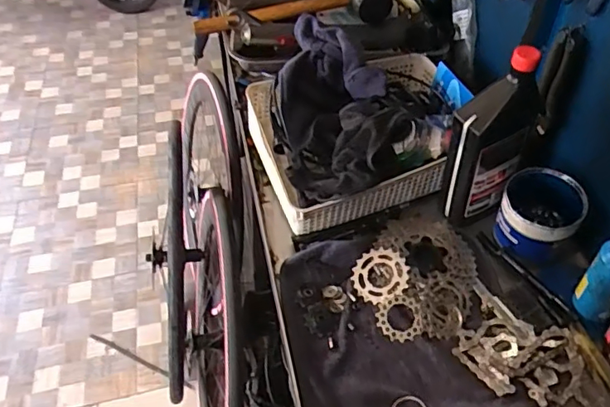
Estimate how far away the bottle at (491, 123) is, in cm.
69.2
